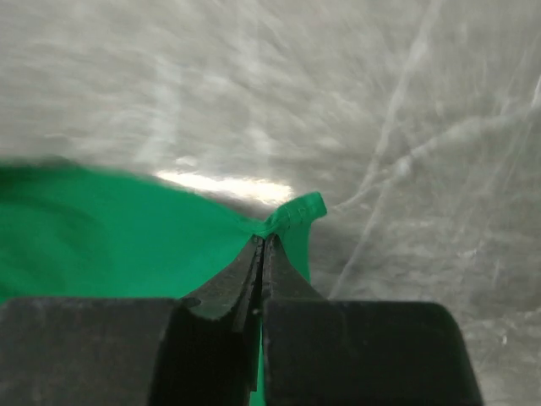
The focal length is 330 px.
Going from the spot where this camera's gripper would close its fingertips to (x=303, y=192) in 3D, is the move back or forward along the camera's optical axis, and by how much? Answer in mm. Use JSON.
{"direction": "forward", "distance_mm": 207}

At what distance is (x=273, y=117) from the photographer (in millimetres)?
369

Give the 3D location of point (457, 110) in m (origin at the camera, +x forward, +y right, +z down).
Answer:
(0.330, 0.181, -0.091)

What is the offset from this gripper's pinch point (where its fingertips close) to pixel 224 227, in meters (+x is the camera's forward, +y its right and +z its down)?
(0.217, -0.053, 0.010)

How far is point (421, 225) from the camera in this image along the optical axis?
0.329 m

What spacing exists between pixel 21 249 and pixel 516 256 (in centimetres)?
55.1

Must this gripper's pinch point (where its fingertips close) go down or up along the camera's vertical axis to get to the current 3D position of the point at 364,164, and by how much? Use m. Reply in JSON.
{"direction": "up", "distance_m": 0.057}

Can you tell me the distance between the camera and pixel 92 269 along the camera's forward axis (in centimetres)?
39.5

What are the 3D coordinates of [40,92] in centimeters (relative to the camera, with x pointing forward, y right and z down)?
(43.7, -31.5, -14.5)

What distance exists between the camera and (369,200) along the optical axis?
341 mm

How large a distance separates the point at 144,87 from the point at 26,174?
189mm

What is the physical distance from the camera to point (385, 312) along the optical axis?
0.108 ft

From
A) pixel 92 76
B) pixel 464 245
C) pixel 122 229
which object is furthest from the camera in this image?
pixel 92 76

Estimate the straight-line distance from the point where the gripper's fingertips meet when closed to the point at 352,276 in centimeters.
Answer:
21.5

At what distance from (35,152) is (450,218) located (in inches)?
19.94

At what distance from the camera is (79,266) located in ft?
1.303

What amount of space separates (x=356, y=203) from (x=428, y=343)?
0.320 m

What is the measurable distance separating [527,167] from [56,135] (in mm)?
541

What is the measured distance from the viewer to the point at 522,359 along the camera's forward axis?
0.303m

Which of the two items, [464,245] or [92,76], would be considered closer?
[464,245]

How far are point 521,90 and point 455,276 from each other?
7.54 inches

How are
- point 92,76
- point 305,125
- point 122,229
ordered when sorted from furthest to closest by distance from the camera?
point 92,76 > point 122,229 > point 305,125

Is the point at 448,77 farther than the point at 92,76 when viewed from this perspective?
No

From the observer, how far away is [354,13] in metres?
0.359

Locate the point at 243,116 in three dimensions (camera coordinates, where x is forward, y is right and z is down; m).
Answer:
(0.376, -0.039, -0.096)

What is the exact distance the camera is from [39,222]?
409 mm

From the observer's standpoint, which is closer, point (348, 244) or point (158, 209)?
point (348, 244)
